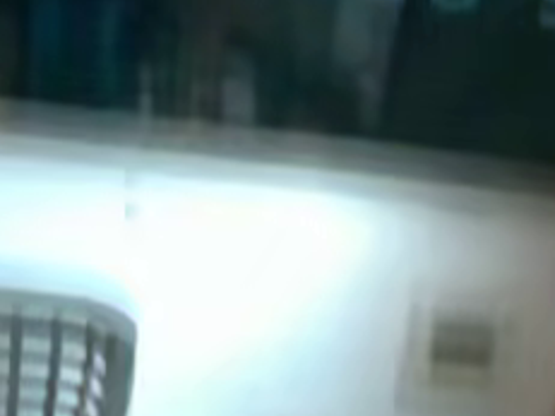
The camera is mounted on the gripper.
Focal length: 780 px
Query: how far is it point (183,224) to point (258,20)
(in cm)
Result: 23.0 cm.
Query: how far is it point (520,85) to point (484,388)
(in cm)
Result: 36.7 cm.
Query: how far is it point (44,277) to point (327,198)
(in cm)
Result: 32.5 cm.
